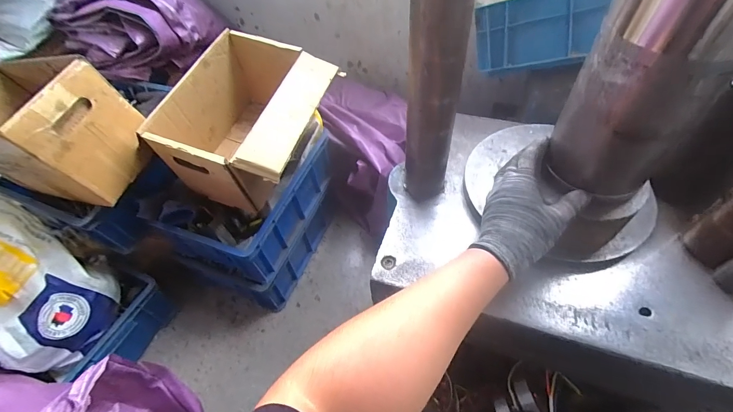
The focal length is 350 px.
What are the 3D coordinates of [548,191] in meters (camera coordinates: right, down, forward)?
(0.231, -0.019, 0.439)

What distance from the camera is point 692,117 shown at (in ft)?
1.05

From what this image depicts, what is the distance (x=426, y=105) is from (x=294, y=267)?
639 mm

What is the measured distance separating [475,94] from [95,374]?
3.602 feet

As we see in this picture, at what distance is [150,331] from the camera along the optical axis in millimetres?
874

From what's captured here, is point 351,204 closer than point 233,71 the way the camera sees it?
No

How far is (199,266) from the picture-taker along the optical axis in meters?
0.95

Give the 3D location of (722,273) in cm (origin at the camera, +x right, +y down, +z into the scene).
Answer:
(44.3, 8.4, 43.0)

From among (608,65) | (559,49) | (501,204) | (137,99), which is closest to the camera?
(608,65)

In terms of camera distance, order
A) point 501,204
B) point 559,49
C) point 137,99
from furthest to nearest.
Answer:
1. point 137,99
2. point 559,49
3. point 501,204

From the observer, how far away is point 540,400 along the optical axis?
607mm

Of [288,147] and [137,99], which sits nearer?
[288,147]

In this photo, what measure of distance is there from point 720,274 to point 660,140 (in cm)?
23.0

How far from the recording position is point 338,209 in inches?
41.75

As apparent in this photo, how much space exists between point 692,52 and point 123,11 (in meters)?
1.04

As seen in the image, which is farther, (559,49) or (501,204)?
(559,49)

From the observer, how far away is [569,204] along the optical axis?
398 millimetres

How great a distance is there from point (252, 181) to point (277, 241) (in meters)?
0.17

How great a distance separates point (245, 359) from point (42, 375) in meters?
0.39

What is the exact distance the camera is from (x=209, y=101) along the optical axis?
77.5cm

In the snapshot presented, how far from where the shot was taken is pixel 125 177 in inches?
27.60

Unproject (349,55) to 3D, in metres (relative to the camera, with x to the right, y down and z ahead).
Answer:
(-0.053, -0.476, 1.092)

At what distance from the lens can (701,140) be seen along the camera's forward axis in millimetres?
480
